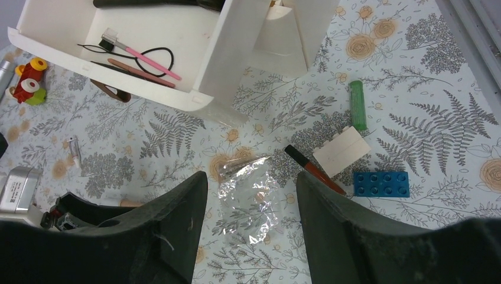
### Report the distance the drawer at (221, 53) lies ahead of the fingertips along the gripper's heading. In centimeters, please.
9.9 cm

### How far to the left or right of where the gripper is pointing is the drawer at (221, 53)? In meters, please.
0.023 m left

